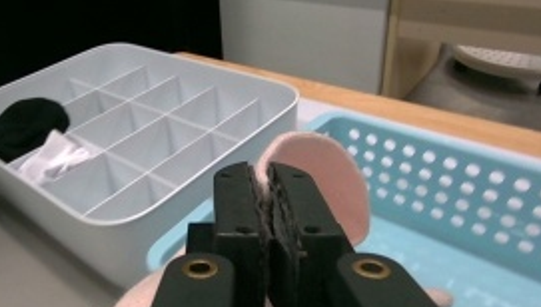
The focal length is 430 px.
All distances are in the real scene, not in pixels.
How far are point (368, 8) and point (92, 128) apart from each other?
126.7 centimetres

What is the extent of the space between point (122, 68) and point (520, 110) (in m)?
1.546

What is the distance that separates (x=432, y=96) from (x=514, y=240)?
1.574 m

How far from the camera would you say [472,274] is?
324mm

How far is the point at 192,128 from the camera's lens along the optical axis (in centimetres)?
41.8

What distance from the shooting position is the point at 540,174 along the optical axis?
292mm

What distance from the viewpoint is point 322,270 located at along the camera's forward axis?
3.04 inches

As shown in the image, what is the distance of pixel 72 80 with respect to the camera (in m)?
0.524

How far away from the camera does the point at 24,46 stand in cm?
117.2

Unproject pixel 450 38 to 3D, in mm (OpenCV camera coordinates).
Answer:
(557, -358, 1448)

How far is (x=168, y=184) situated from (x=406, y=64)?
1519 millimetres

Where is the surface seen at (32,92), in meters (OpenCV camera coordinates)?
(-0.282, -0.073, 0.488)

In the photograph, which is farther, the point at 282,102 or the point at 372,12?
the point at 372,12

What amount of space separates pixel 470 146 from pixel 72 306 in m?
0.310

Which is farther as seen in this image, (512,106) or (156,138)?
(512,106)

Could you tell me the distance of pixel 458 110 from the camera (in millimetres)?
1689

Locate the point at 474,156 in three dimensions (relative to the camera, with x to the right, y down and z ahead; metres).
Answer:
(0.137, 0.003, 0.312)

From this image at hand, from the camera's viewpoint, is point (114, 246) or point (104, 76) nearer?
point (114, 246)

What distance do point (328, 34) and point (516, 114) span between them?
72.2 centimetres

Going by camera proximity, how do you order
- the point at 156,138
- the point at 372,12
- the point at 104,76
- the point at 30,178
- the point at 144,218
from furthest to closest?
the point at 372,12
the point at 104,76
the point at 156,138
the point at 30,178
the point at 144,218

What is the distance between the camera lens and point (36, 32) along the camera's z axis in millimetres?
1187

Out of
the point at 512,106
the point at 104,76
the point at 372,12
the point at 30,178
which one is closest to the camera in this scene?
the point at 30,178

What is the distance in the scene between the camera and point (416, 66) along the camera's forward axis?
1.803 metres
